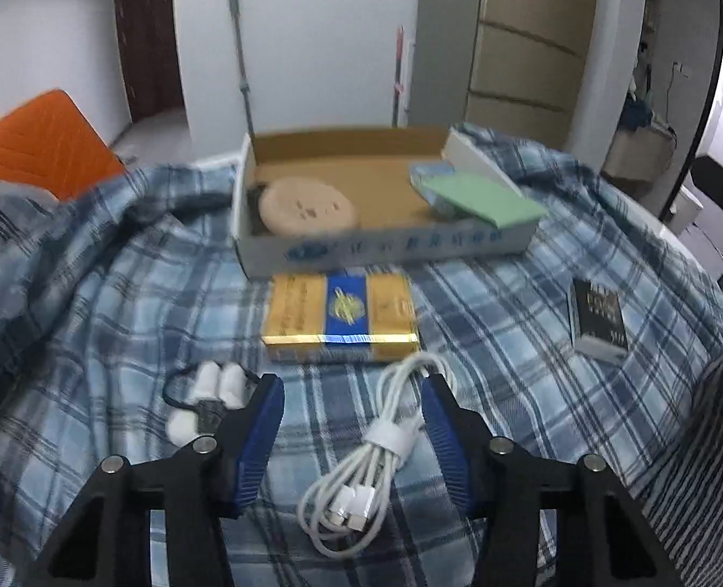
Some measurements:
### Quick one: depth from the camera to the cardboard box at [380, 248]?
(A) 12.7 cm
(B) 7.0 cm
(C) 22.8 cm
(C)

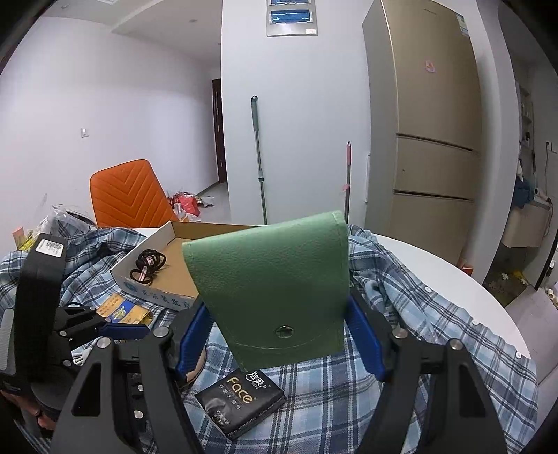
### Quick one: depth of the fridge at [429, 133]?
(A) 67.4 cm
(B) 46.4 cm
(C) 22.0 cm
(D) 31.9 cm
(A)

